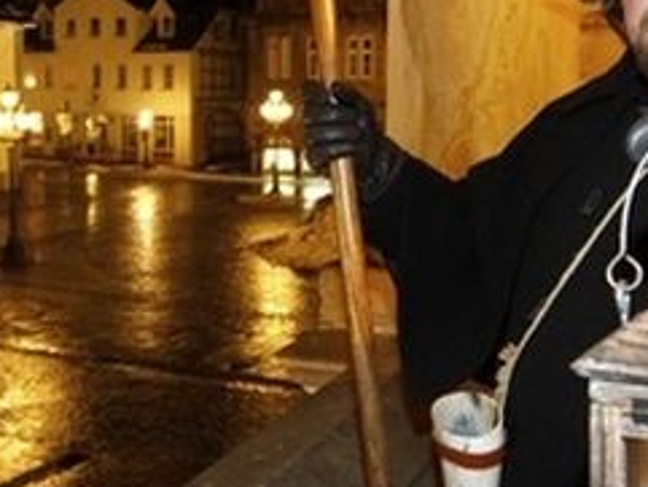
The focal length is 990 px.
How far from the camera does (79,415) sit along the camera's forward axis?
465 inches

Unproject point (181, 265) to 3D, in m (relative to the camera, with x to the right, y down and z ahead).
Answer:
(-2.95, 0.43, 20.94)

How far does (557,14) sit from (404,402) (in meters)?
1.40

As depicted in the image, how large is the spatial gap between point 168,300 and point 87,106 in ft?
117

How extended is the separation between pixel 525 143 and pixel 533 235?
290mm

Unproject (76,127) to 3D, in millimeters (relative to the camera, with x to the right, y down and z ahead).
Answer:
(-12628, -5965, 51433)

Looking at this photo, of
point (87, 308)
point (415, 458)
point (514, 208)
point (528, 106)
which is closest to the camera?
point (514, 208)

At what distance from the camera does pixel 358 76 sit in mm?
38094

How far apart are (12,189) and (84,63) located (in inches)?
1292

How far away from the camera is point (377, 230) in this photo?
7.97 feet

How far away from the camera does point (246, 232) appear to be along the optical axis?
25.7m

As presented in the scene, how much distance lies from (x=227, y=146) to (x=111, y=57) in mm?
7381

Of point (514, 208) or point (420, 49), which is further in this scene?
point (420, 49)

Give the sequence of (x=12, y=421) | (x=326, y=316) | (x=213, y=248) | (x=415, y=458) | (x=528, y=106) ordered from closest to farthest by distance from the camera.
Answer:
(x=415, y=458), (x=528, y=106), (x=326, y=316), (x=12, y=421), (x=213, y=248)

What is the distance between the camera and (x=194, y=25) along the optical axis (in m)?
49.3

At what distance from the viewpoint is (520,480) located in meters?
2.05

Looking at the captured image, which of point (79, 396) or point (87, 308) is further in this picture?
point (87, 308)

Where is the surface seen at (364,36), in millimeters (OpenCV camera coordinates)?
(1568, -7971, 37801)

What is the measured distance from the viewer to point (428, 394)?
2387 mm

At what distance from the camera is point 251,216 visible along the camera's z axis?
29014 millimetres

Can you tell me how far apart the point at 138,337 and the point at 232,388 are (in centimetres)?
303

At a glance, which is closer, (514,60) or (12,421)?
(514,60)

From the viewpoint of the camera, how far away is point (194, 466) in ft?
33.3
